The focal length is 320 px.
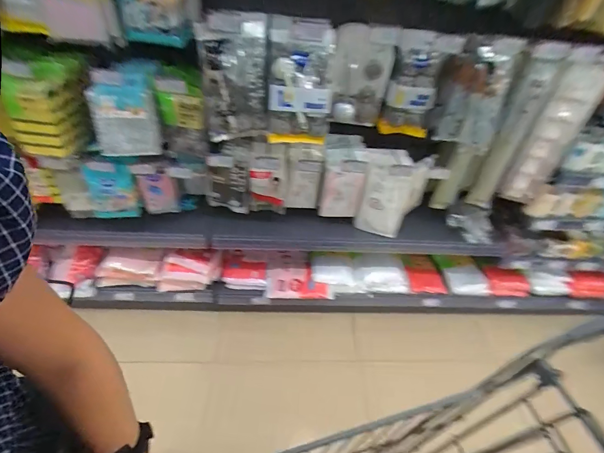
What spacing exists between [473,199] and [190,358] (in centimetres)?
129.2

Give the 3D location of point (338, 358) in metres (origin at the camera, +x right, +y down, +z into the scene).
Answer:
(0.156, 0.562, 1.379)

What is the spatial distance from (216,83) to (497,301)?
1.442 meters

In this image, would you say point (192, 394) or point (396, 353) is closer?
point (192, 394)

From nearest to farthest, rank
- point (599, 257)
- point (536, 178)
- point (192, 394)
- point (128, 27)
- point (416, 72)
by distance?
point (128, 27)
point (416, 72)
point (536, 178)
point (192, 394)
point (599, 257)

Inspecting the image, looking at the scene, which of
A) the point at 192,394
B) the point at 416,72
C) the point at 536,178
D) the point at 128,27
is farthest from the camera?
the point at 192,394

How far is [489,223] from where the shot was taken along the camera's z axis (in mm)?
1237

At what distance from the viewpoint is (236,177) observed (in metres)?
1.117

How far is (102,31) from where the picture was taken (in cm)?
71.9

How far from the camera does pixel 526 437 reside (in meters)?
0.470

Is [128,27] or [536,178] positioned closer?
[128,27]

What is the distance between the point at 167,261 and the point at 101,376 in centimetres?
103.4

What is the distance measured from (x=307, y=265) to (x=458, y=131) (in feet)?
2.541

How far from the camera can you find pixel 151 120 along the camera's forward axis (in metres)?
0.940

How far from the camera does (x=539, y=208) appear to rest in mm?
1151

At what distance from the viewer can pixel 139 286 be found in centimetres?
131.2

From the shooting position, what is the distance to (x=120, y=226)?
46.55 inches

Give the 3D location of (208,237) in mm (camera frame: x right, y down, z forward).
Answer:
(-345, 41, 1204)

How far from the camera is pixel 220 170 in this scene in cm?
111.6

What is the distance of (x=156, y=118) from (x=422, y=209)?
1.048 meters

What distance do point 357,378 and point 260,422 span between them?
413 mm

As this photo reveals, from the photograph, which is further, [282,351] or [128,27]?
[282,351]

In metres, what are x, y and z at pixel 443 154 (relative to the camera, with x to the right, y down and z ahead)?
(0.505, -0.256, 1.156)
